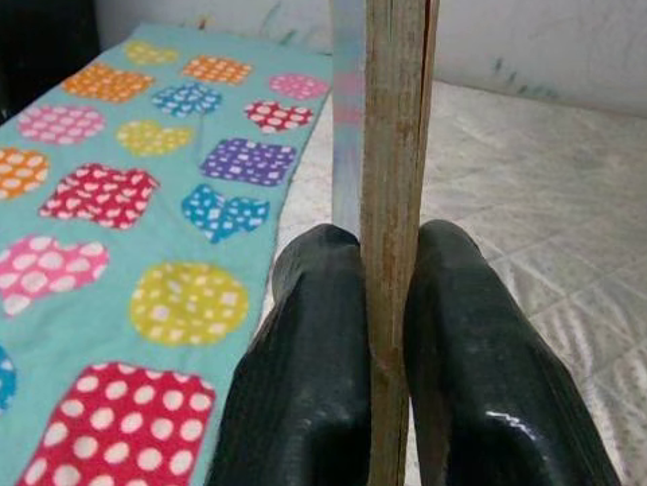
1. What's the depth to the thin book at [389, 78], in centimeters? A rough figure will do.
Looks like 8cm.
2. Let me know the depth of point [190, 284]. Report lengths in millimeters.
About 650mm.
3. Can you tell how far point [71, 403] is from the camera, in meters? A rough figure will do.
The depth is 0.51m.
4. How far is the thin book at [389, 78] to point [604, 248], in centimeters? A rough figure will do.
Looks like 85cm.
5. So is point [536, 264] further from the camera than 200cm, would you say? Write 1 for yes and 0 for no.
0
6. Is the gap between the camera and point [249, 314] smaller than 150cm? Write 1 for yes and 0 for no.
1
